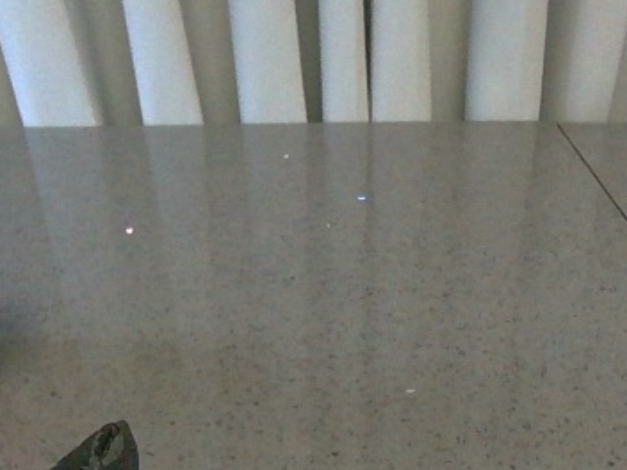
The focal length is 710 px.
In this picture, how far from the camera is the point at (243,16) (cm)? 68.3 cm
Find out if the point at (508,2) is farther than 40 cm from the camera yep
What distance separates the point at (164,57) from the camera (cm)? 70.0 cm
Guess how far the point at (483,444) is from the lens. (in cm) 31.0 cm
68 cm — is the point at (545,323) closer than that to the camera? yep
